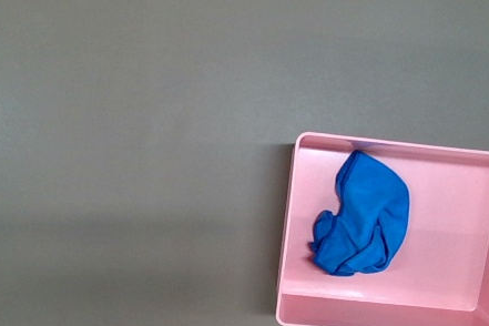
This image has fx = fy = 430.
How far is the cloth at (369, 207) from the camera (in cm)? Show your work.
True span ~ 16.6 cm
Endpoints: (338, 275), (388, 168)
Span in pixels = sqrt((388 - 338)**2 + (275 - 168)**2) = 118 px
Distance = focal length * true span / span in pixels = 430 * 16.6 / 118 = 60.5 cm
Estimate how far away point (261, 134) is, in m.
0.606
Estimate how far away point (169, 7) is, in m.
0.581
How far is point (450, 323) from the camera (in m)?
0.599
